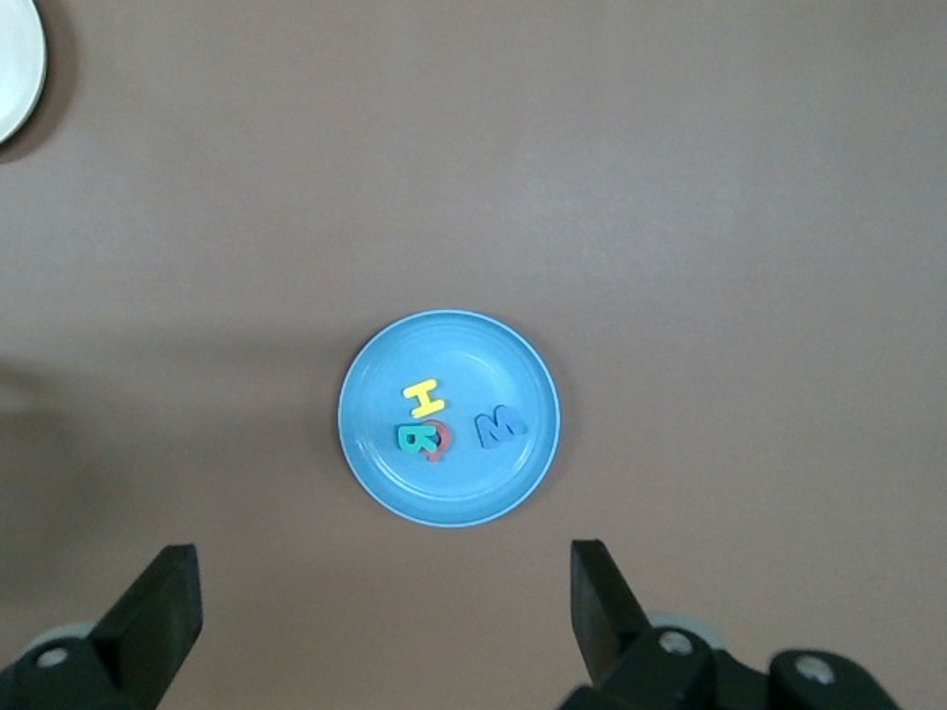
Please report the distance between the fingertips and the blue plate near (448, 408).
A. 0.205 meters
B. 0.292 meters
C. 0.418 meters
C. 0.418 meters
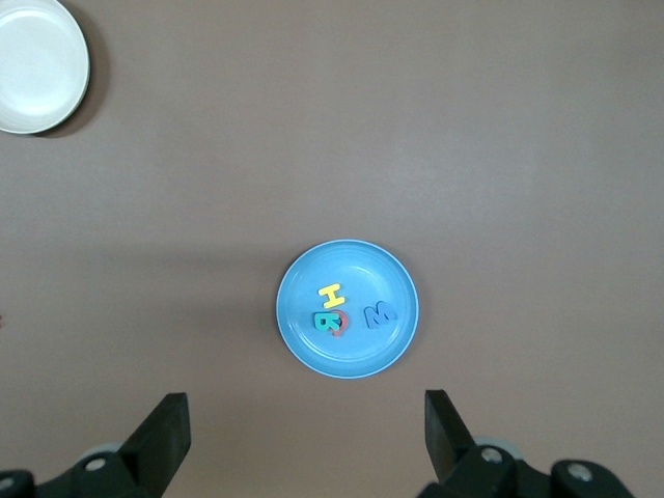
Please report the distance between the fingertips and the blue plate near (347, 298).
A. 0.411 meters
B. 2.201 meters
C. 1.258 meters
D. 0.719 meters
A. 0.411 meters
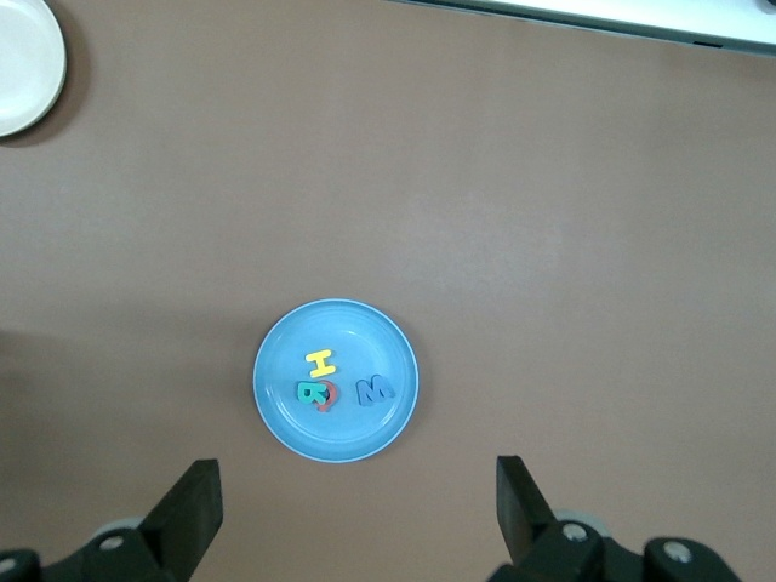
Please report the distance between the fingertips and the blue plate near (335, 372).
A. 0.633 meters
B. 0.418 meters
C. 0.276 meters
B. 0.418 meters
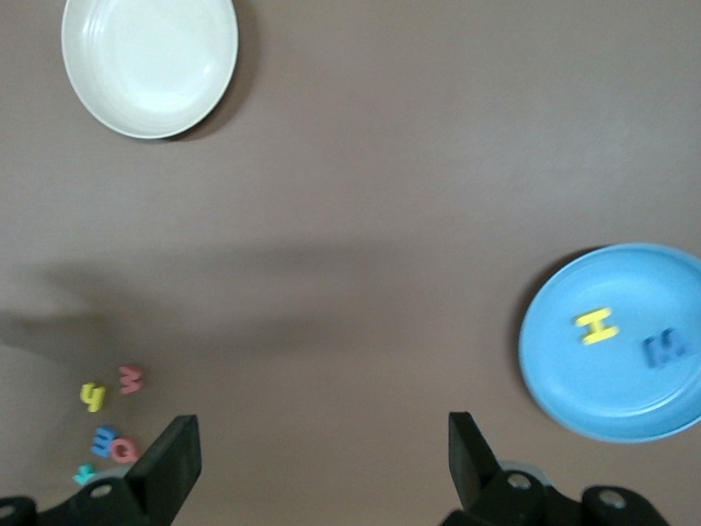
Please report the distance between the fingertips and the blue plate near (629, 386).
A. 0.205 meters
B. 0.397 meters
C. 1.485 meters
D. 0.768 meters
B. 0.397 meters
